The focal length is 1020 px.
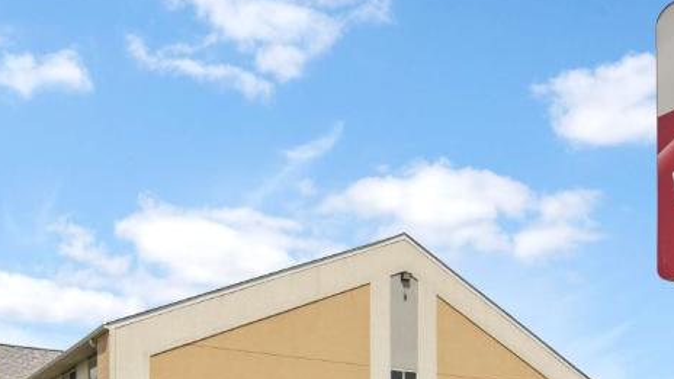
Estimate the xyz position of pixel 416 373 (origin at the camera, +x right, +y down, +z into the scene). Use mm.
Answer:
(2979, 7037, 38702)

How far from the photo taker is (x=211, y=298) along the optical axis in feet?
111

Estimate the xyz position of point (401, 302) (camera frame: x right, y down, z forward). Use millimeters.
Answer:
(2416, 4322, 38687)

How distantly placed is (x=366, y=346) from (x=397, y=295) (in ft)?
8.08

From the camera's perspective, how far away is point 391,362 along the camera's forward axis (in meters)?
38.0

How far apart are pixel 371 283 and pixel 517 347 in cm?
841

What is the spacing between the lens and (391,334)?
38.1 metres

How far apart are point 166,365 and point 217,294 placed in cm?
299

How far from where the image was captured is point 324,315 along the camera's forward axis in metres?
36.3

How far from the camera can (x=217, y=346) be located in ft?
110

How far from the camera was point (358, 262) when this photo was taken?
37465mm

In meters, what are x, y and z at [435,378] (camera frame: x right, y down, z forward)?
(3.74, 7.29, 39.18)

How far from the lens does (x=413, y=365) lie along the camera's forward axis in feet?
127

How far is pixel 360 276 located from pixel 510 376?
8.93 metres

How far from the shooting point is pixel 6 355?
48434 mm

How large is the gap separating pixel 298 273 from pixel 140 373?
696 cm

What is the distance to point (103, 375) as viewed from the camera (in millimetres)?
32073

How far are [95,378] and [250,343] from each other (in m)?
5.55
